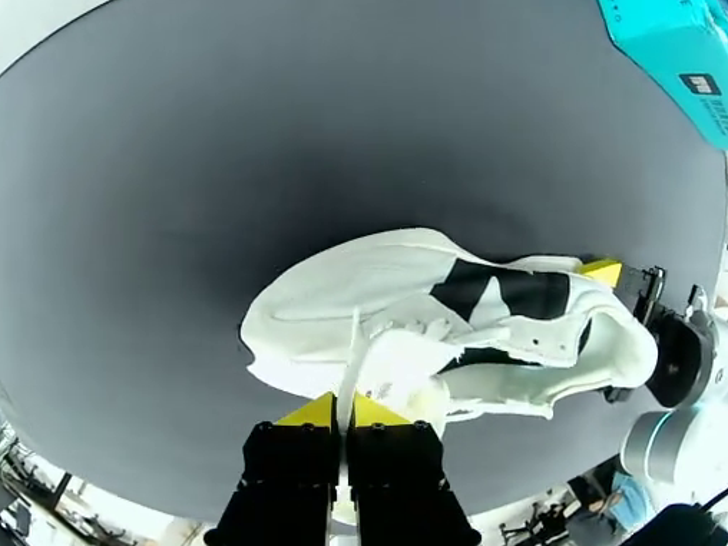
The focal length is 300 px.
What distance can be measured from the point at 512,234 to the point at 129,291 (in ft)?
1.008

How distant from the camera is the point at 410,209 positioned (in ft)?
0.657

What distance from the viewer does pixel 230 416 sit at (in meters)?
0.235

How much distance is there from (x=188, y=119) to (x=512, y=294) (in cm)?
23.4

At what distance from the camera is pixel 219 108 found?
0.162 meters

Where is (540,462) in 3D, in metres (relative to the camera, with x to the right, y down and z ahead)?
(0.276, 0.284, 0.336)

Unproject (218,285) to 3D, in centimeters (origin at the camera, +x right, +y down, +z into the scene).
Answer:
(-10.4, 0.9, 19.9)

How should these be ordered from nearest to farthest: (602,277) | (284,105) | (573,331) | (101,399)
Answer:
(573,331) < (284,105) < (602,277) < (101,399)

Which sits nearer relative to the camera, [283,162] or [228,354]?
[283,162]

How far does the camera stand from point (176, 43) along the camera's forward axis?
13.9 cm

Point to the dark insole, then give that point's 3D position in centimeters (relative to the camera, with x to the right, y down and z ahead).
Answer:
(505, 293), at (8.1, 1.1, 16.1)

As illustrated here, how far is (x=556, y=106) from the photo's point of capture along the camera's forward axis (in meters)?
0.187

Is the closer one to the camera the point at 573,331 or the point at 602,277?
the point at 573,331

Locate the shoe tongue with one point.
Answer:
(401, 358)

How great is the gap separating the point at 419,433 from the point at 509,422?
278 millimetres

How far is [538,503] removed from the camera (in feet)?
6.257

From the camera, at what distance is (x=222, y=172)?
0.176 meters

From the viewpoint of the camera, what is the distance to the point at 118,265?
0.597 feet

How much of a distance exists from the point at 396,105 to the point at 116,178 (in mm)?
210
